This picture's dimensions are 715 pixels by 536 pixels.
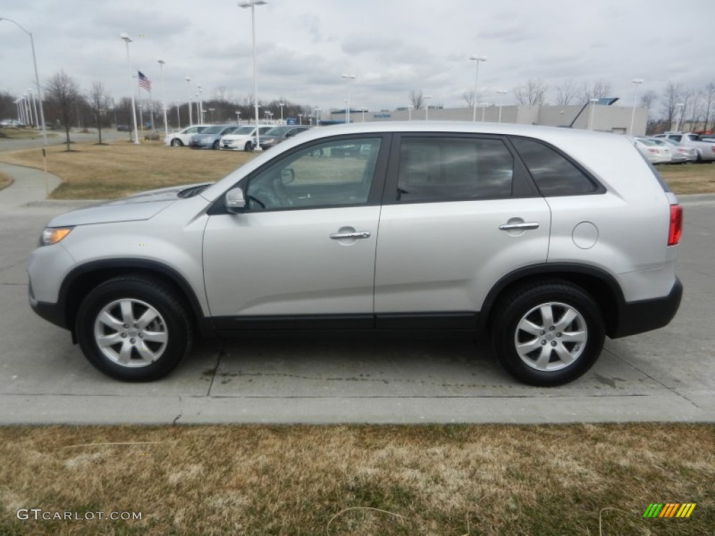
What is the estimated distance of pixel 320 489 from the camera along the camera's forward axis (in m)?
2.66

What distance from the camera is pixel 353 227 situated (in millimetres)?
3555

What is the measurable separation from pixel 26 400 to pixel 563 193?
378cm

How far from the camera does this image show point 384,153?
375cm

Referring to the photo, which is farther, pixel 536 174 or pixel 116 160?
pixel 116 160

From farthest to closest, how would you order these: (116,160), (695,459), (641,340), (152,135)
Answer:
(152,135) → (116,160) → (641,340) → (695,459)

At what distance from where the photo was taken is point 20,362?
416 cm

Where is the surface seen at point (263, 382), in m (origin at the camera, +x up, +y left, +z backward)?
(-0.82, 0.67, -3.88)

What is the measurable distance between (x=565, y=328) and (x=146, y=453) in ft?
8.97

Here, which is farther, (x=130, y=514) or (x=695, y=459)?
(x=695, y=459)

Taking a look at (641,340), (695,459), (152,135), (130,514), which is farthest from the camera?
(152,135)

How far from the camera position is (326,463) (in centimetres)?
287

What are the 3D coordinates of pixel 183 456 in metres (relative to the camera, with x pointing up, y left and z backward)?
(-1.01, 0.92, -2.91)

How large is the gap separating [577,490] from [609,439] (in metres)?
0.59

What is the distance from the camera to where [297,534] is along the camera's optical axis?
2371 mm

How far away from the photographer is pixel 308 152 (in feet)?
12.5

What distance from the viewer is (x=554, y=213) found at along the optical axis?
3.55 metres

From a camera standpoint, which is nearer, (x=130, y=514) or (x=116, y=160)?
(x=130, y=514)

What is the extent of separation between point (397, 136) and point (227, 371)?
2.11 m

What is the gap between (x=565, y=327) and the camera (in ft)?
12.1

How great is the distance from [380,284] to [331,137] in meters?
1.08

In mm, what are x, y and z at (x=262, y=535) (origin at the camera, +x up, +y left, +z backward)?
(-1158, 409, -2359)

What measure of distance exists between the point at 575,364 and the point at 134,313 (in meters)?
3.06
